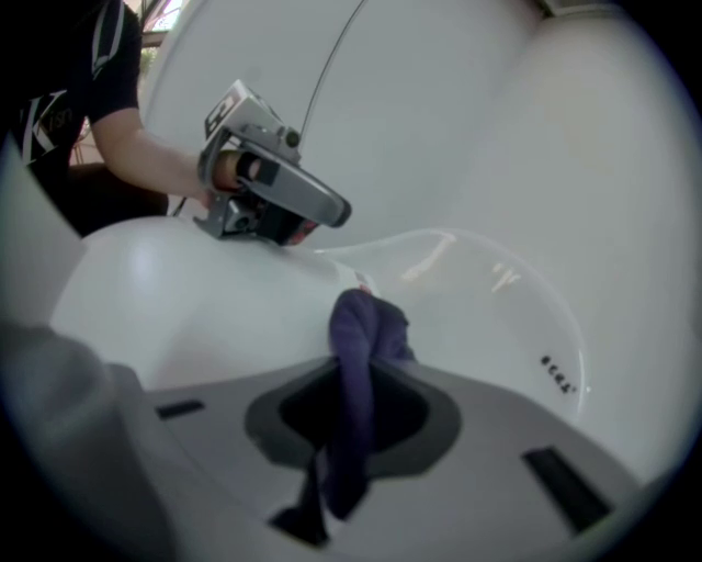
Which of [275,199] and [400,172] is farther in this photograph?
[400,172]

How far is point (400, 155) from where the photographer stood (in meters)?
0.583

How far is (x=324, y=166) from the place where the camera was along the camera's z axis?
1.936ft

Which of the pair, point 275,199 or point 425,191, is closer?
point 275,199

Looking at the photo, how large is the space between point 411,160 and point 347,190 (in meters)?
0.304

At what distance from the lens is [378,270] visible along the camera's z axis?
310mm

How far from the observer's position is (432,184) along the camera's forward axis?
2.073 ft

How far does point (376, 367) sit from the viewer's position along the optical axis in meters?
0.089

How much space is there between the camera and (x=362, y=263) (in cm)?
31.7

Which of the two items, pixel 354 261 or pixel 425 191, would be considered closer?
pixel 354 261

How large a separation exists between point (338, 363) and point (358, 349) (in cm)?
1.5

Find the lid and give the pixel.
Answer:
[174, 303]

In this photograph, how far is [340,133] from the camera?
0.523 m

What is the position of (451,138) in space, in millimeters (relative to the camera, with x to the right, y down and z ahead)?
(426, -601, 535)

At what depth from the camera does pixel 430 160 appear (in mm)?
587

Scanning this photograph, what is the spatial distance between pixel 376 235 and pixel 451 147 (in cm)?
52.4

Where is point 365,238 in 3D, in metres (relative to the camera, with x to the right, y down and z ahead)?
(0.056, -0.175, 0.745)

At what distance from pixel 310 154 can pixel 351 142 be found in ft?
0.546
